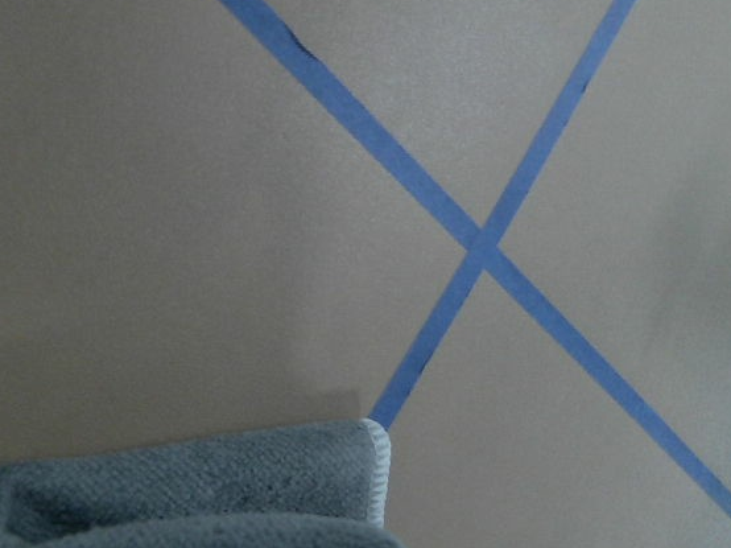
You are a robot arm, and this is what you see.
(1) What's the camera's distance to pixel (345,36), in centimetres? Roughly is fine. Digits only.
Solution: 20
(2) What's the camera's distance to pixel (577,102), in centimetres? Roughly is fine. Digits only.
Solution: 25
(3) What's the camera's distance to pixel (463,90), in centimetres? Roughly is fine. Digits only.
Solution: 22
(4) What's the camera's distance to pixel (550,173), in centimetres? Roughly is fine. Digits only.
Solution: 25
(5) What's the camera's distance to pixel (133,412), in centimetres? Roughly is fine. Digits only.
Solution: 17
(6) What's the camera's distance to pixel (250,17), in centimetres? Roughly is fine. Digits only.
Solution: 18
